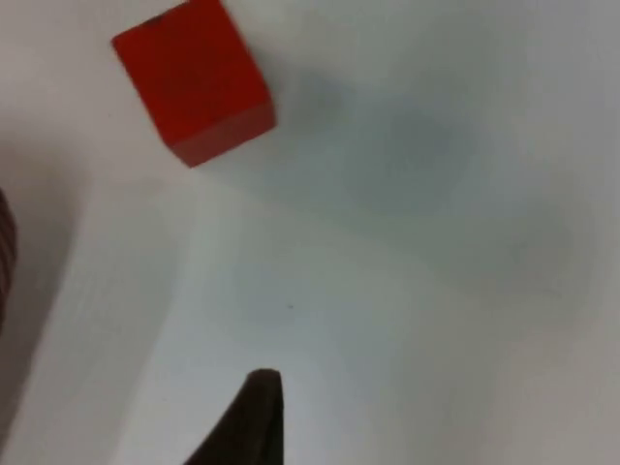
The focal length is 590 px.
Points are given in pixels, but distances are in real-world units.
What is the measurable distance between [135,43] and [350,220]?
12.1 cm

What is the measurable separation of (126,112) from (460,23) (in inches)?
6.62

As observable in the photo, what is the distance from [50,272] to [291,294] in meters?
0.112

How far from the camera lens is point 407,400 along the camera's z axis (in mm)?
277

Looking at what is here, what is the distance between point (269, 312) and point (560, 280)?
13.9 centimetres

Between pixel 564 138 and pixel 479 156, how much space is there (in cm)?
4.2

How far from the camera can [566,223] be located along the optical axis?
28.5 cm

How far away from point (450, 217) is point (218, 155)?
0.379 ft

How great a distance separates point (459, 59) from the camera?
29.1cm

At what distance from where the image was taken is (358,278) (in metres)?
0.281

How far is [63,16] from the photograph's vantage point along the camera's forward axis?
28.8cm

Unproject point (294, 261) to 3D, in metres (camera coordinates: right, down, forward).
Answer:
(-0.007, 0.006, 0.281)

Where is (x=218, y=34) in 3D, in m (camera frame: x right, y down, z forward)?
(-0.037, -0.087, 0.241)

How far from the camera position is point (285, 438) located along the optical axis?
27.4cm

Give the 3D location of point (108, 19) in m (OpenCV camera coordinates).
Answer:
(-0.096, -0.111, 0.288)

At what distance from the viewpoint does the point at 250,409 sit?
0.313 feet

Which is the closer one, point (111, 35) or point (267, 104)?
point (267, 104)

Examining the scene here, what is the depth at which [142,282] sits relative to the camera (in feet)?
0.912

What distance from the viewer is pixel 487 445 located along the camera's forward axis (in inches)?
10.87

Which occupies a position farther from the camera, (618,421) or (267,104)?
(618,421)

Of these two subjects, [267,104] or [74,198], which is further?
[74,198]
